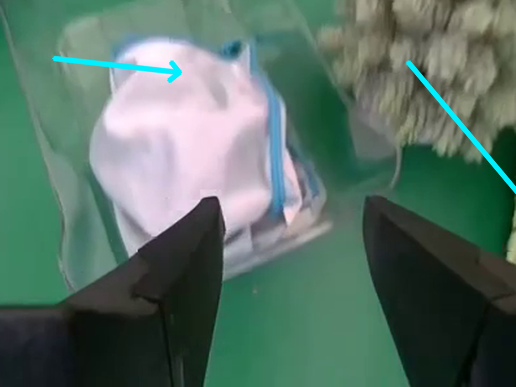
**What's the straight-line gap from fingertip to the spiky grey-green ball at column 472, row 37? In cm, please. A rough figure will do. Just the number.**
16

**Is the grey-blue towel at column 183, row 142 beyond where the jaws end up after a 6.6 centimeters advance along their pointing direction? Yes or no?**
Yes

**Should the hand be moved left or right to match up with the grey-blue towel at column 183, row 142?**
left

